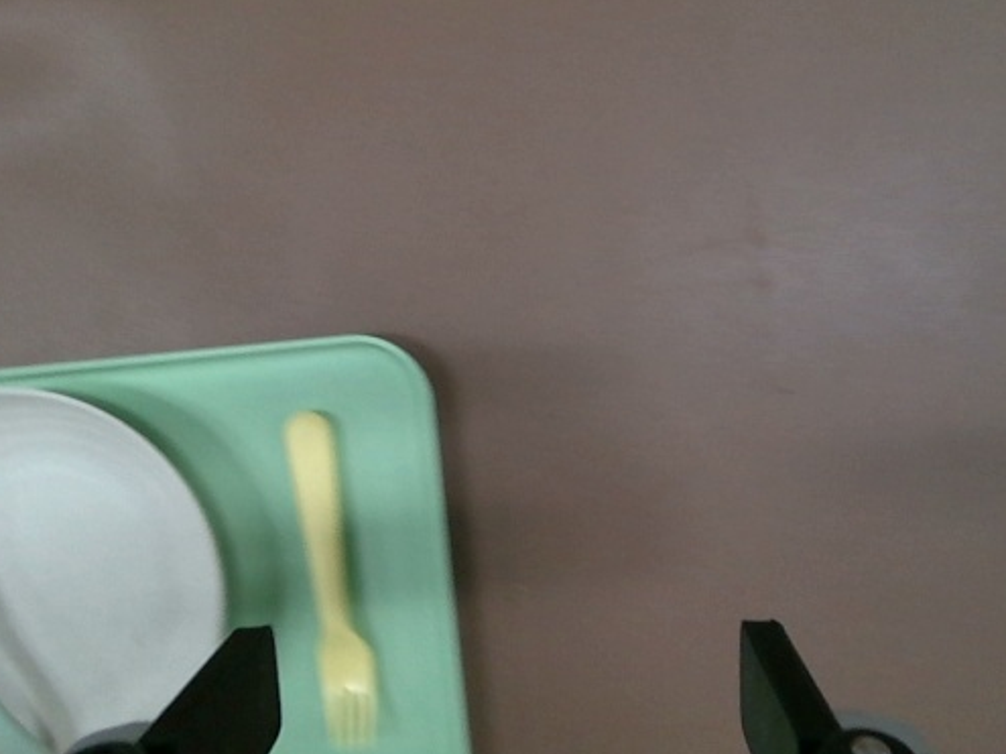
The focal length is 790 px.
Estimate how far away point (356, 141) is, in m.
0.37
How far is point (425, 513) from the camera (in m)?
0.37
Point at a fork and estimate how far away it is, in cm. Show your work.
Location: (332, 572)
Opposite edges: (308, 410), (358, 746)
Span in the image = sqrt((358 - 308)**2 + (746 - 410)**2) = 340 px
Actual span ~ 16.4 cm
Distance = focal length * actual span / span in the image = 790 * 16.4 / 340 = 38.1 cm
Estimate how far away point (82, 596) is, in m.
0.38
